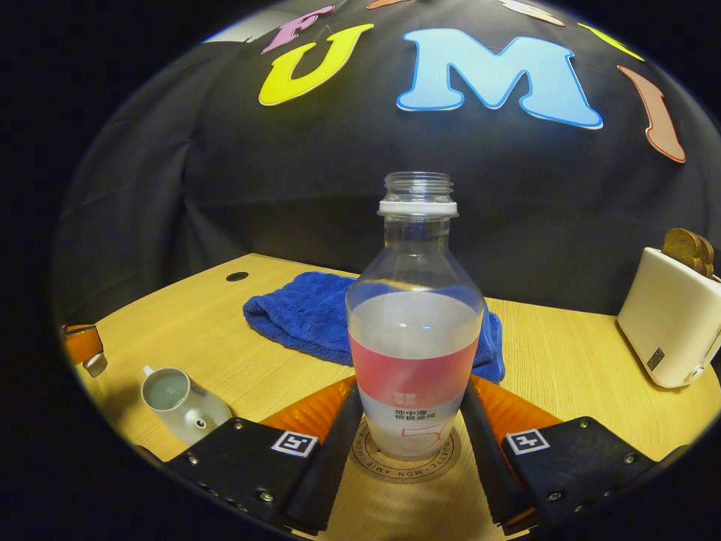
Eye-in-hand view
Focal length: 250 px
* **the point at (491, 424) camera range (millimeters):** 66
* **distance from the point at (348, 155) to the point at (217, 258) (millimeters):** 512
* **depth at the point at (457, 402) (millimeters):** 87
